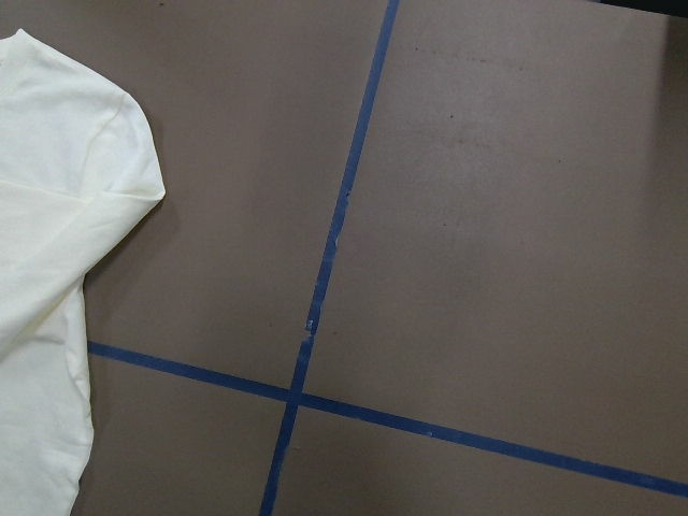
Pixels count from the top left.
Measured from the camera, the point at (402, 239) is 42 cm away.
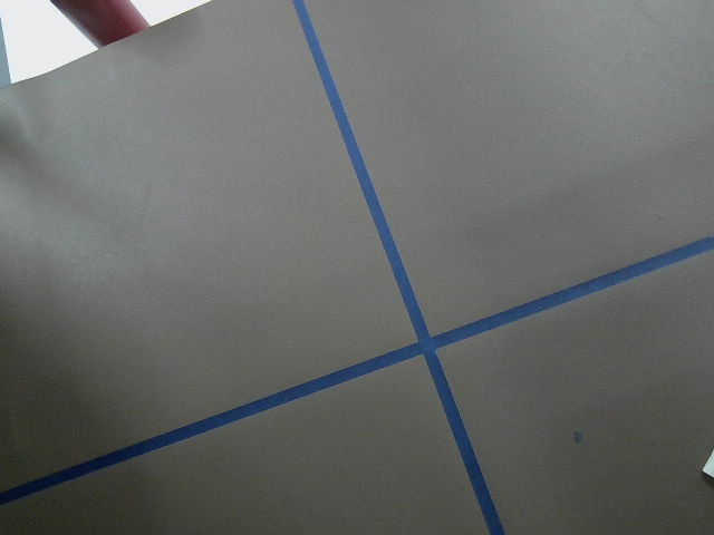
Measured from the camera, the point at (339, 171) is 46 cm away.
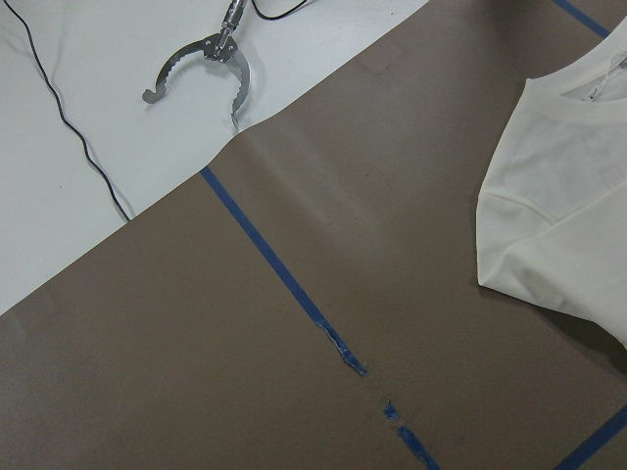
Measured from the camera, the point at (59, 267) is 57 cm away.
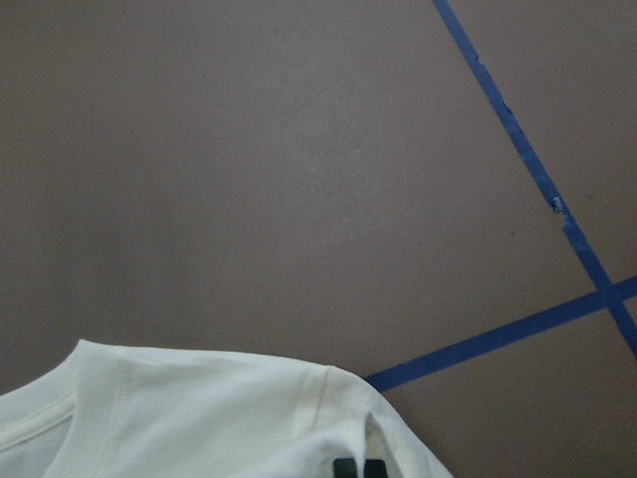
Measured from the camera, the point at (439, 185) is 28 cm away.
